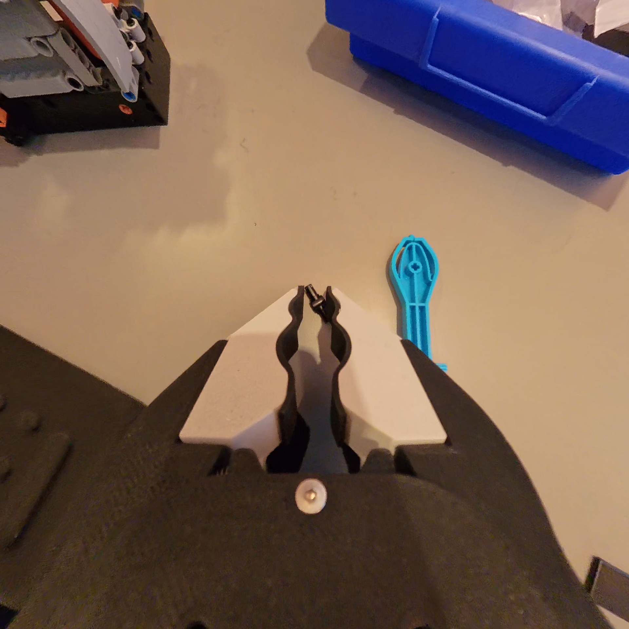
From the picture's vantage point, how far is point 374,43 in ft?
0.499

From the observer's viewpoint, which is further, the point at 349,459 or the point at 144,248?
the point at 144,248

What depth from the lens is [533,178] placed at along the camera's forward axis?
16.2cm

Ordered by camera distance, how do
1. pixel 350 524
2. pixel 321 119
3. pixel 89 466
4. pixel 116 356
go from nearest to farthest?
pixel 350 524 < pixel 89 466 < pixel 116 356 < pixel 321 119

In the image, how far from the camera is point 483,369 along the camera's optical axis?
0.477ft

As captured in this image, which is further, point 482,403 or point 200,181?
point 200,181

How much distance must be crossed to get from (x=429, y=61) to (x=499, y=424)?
0.200 meters

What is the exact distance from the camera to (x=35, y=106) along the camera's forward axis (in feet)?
0.521

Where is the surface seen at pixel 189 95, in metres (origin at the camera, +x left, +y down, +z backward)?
(0.086, -0.151, -0.182)

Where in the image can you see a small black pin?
(314, 301)

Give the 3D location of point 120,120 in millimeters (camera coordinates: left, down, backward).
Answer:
(127, -127, -173)

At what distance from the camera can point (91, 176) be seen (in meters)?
0.175

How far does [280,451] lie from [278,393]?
3.34 inches

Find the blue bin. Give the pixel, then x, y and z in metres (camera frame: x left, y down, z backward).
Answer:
[493, 78], at (-0.092, -0.121, -0.136)

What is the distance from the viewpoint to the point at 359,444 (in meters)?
0.072

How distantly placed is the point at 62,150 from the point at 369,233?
8.43 inches

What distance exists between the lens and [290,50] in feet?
0.605

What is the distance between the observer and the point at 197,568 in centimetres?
4.1

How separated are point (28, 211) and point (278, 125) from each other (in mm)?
172
